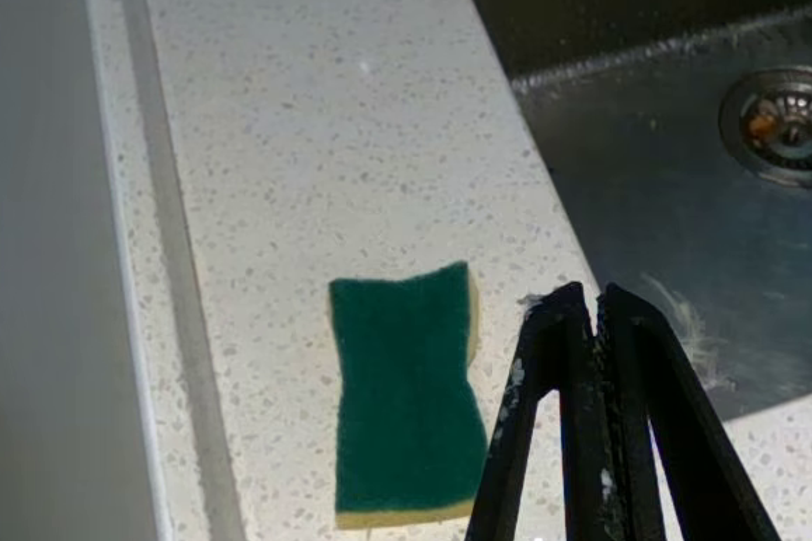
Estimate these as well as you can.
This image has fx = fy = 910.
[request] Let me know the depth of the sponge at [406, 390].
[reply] Approximately 34.0 cm.
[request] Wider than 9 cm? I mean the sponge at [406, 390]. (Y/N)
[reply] N
